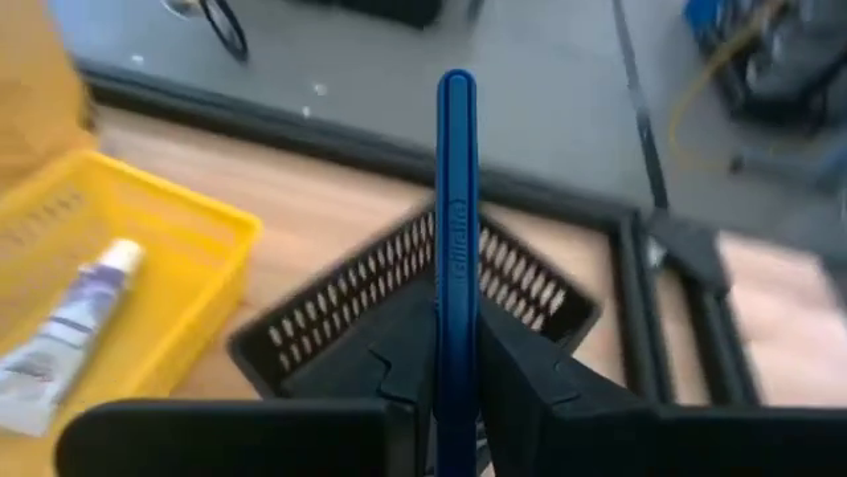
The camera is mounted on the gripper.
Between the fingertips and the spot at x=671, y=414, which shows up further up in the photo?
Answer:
In the photo, the fingertips appear further up.
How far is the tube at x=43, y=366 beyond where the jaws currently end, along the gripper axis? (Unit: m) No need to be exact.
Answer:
0.07 m along the approach axis.
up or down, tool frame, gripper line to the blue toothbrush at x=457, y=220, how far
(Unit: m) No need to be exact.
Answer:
A correction of 0.03 m up.
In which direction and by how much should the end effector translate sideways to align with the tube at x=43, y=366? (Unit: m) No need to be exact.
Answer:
Around 0.19 m left.
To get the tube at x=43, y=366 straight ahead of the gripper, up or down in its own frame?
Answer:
You'd move down.
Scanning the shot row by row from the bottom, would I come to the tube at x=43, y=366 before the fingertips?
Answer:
Yes.
